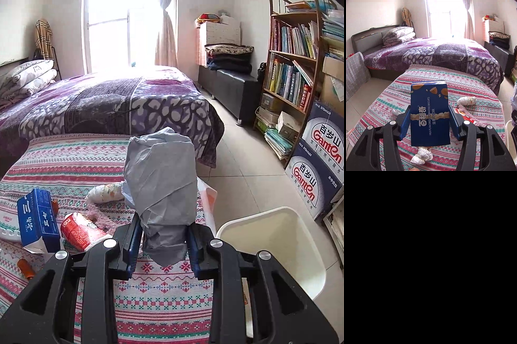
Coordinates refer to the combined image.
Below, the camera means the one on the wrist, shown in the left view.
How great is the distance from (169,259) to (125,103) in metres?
0.519

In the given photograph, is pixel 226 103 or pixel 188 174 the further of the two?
pixel 226 103

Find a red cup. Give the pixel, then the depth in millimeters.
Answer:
(82, 235), 191 millimeters

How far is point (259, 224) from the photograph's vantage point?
285 mm

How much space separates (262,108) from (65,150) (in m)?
1.194

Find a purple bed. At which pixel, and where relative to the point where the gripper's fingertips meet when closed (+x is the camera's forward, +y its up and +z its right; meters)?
(111, 105), offset (0.367, 0.262, -0.198)

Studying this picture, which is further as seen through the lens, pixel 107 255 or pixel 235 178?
pixel 235 178

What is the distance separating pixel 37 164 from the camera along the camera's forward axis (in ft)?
1.157

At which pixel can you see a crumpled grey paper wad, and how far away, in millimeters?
[162,195], 91 millimeters

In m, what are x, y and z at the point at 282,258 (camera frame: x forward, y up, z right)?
(0.299, -0.216, 0.283)

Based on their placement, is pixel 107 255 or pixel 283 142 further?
pixel 283 142

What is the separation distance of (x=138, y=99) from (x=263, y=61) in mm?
1434

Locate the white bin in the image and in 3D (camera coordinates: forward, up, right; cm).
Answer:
[274,243], at (33.2, -18.3, 26.7)

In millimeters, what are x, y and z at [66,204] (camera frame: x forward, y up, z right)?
(275, -67, -212)

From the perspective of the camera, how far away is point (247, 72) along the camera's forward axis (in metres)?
1.396

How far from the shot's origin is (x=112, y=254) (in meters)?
0.068

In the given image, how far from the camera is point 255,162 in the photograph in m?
0.845

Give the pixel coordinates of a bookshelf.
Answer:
(293, 71)

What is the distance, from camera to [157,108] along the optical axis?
506mm

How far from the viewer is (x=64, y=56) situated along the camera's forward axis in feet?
5.443

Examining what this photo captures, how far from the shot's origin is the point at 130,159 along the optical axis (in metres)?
0.108

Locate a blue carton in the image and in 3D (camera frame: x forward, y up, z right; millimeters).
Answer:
(37, 221), at (192, -81, -221)

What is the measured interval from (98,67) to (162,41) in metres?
1.093
